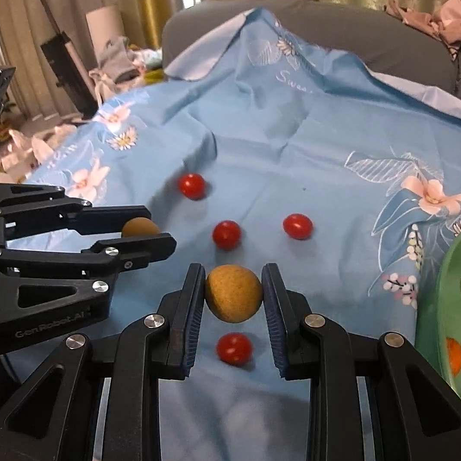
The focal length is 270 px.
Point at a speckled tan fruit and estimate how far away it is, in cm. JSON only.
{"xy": [233, 289], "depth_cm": 10.6}
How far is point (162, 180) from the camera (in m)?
0.306
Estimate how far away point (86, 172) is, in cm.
37.7
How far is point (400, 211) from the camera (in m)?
0.242
